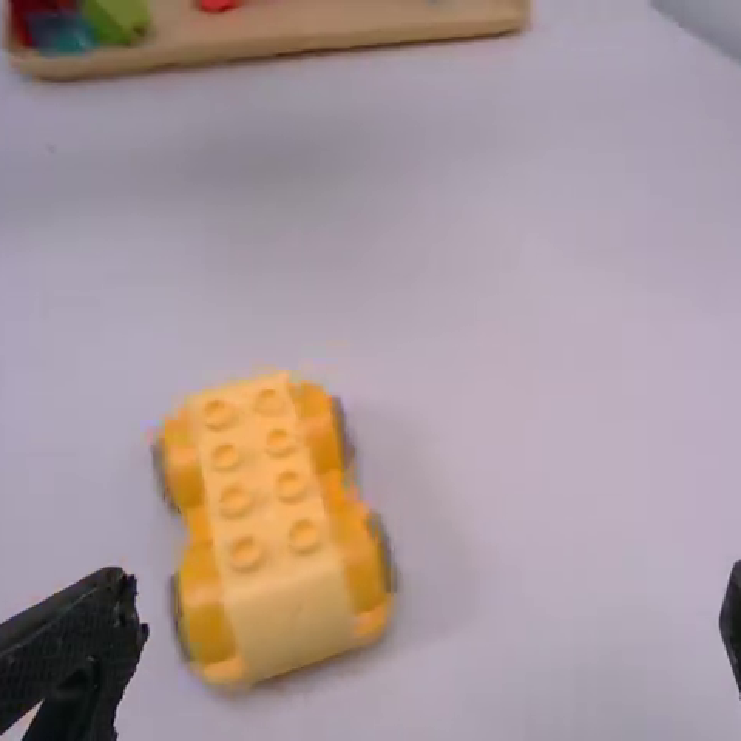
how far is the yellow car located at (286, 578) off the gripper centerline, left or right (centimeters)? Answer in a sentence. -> In the left-right direction, the yellow car located at (286, 578) is displaced from the claw by 3.9 cm left.
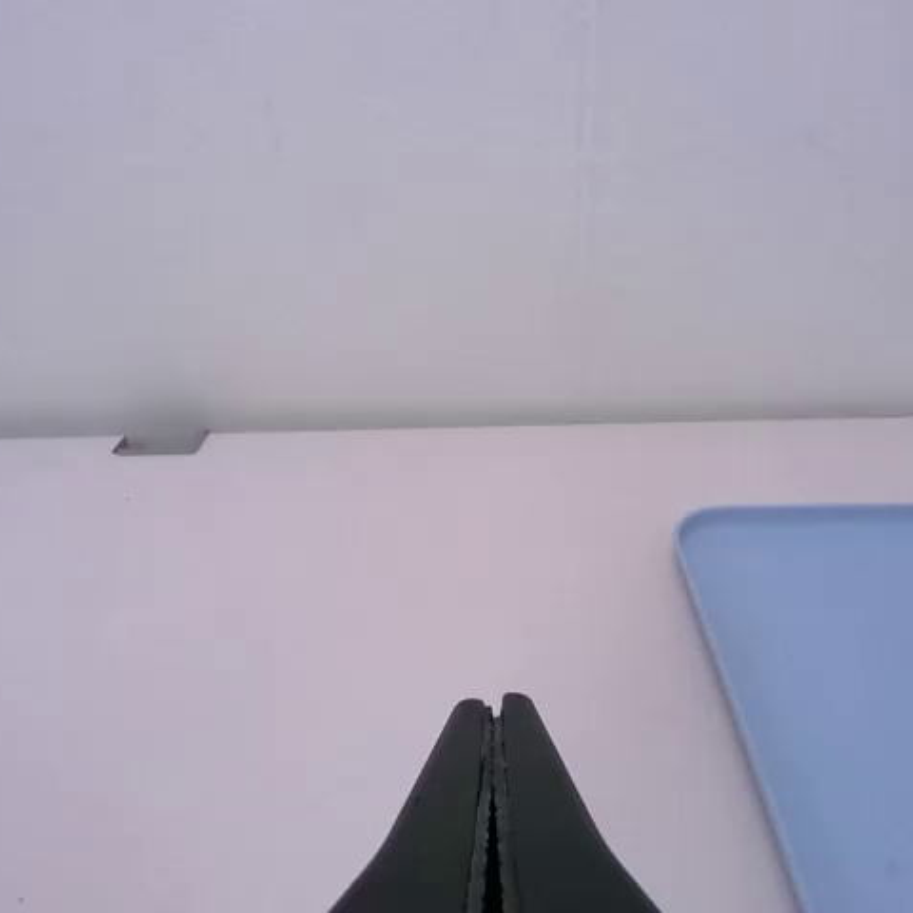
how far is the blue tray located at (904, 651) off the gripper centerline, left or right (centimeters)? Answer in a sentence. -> In the left-right direction, the blue tray located at (904, 651) is displaced from the claw by 20.1 cm right.
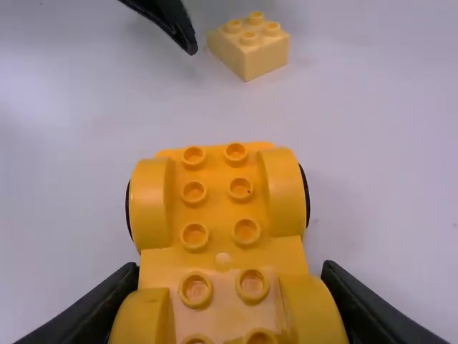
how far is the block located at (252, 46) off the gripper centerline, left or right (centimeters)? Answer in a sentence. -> In the left-right direction, the block located at (252, 46) is displaced from the claw by 1.1 cm right.
